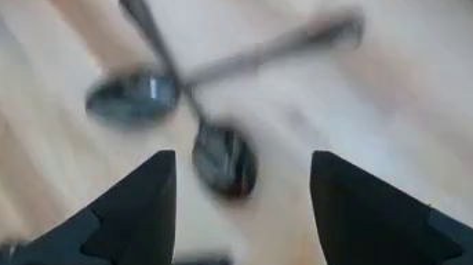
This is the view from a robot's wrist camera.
How far are the fingers' ends from the spoon @ (222, 155)? Answer in centimetres.
18.5 centimetres
